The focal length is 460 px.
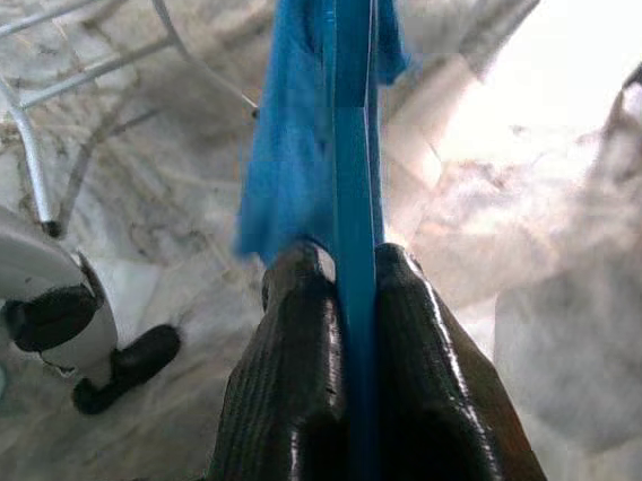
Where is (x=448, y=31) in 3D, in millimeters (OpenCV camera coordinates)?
(320, -527, 1161)

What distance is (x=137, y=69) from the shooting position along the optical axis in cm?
104.9

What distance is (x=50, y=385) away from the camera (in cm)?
74.5

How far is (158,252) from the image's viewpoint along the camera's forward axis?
2.799 feet

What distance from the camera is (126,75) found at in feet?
3.413

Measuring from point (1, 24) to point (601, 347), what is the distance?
1511mm

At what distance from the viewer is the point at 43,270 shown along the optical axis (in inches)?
15.89

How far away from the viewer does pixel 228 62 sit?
3.514 ft

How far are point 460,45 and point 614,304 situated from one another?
0.703 m

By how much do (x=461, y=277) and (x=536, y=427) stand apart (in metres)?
0.279

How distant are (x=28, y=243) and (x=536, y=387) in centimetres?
77.7

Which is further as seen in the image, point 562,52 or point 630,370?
point 562,52

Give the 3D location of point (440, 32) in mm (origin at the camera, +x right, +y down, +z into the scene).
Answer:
(299, -523, 1157)

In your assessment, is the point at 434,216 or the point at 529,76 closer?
the point at 434,216

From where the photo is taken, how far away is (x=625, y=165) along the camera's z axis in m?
1.001

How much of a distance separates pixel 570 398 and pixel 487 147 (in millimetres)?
526

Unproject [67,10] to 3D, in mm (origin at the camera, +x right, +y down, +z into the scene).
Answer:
(-538, -487, 966)

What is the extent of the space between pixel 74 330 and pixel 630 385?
0.877 metres

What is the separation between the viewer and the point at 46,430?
716mm

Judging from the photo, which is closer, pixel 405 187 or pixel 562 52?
pixel 405 187

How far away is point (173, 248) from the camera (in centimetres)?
85.8
